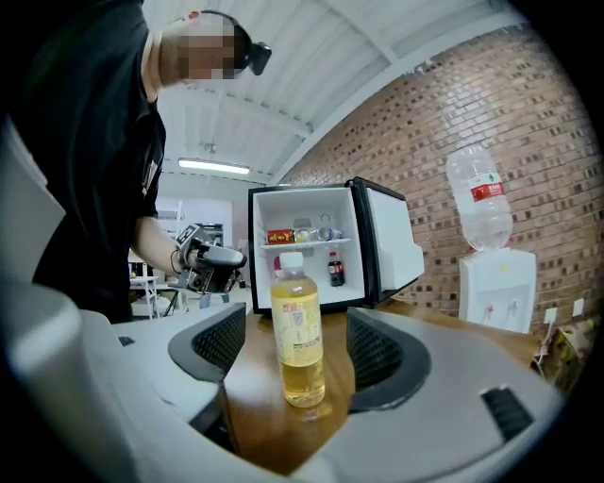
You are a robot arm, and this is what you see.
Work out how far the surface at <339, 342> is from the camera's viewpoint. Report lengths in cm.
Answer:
31.1
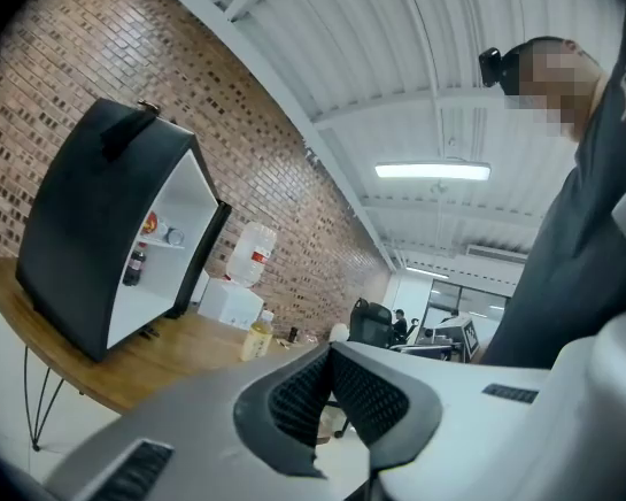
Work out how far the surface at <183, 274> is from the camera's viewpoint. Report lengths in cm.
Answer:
59.9
